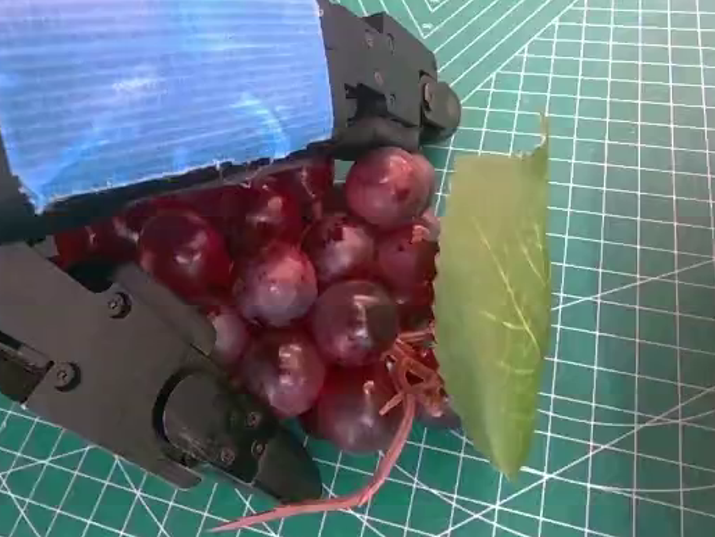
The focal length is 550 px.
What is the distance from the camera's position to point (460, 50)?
220 mm

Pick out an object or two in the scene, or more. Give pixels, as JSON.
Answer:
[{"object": "green cutting mat", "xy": [612, 95]}]

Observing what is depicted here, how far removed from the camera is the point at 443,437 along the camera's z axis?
14.8 centimetres

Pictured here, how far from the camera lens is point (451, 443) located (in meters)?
0.15

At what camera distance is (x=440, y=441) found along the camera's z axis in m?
0.15
